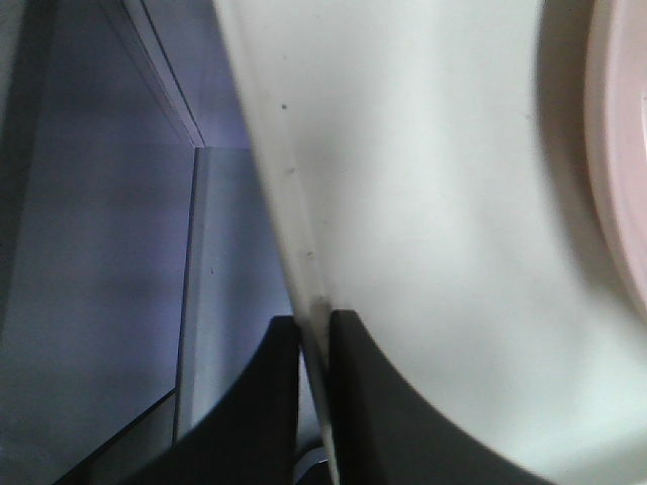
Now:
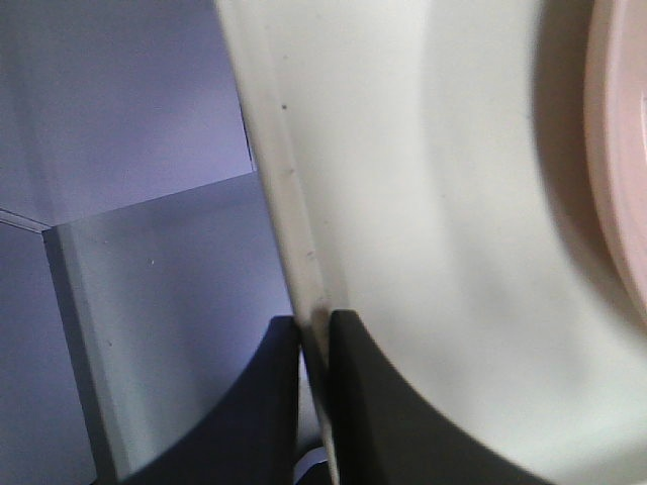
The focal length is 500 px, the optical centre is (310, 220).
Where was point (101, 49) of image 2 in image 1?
out of view
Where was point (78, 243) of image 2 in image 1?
[213, 170]
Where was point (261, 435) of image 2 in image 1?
on the gripper
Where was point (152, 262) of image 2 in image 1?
hidden
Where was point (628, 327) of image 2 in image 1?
out of view
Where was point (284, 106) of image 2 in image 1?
moved
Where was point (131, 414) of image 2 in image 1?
[213, 339]
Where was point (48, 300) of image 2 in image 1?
[185, 209]
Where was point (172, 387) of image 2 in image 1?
[255, 328]
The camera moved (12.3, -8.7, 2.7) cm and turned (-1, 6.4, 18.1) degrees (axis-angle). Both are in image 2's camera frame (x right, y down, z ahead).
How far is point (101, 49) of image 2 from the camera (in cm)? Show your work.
In image 1: out of view, so can't triangulate
Estimated depth ~ 41.4 cm
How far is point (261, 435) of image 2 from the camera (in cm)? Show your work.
In image 1: it moves with the camera, so can't triangulate
Estimated depth ~ 6.9 cm
